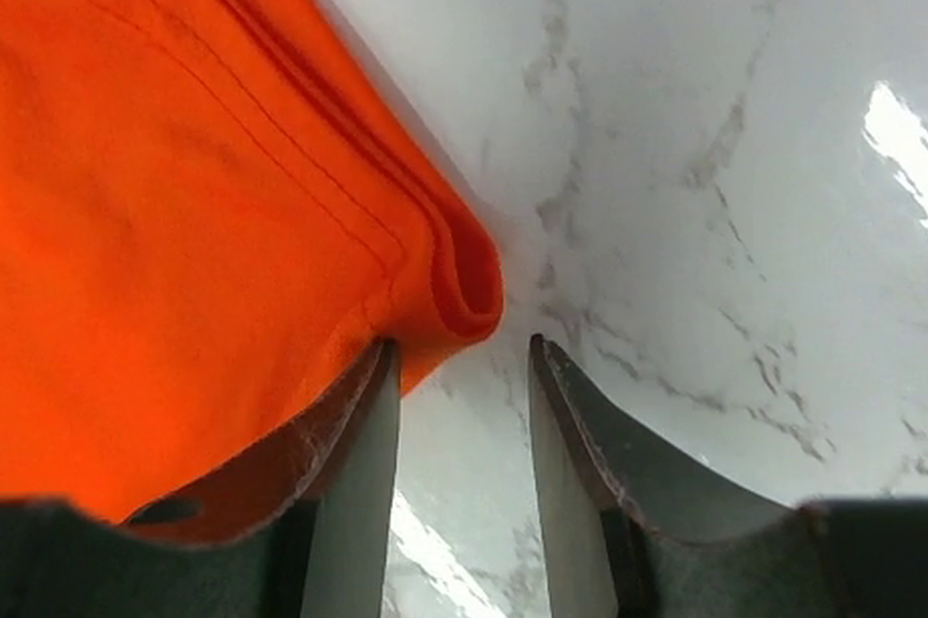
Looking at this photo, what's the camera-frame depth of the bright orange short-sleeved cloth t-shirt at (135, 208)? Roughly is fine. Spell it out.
one hundred seventy-one millimetres

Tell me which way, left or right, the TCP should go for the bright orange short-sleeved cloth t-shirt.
left

